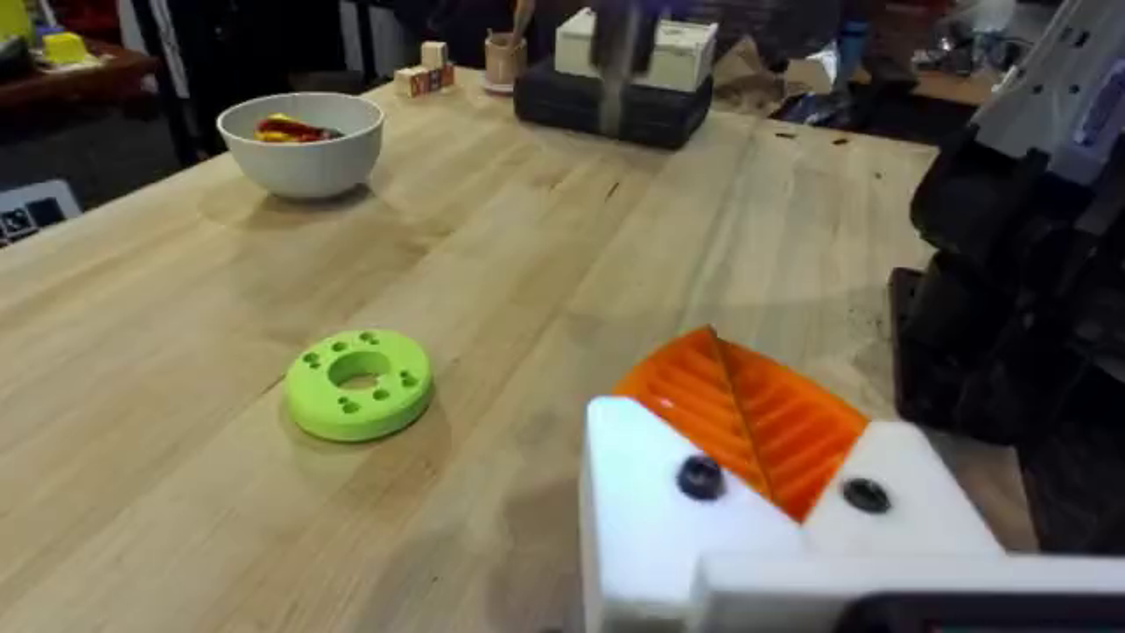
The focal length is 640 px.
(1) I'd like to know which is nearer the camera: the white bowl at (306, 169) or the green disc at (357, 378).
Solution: the green disc
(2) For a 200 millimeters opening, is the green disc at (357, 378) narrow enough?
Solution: yes
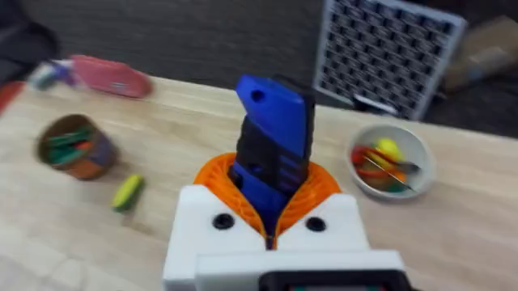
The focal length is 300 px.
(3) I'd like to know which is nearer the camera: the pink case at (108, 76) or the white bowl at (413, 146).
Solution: the white bowl
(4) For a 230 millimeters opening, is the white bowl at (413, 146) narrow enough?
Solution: yes
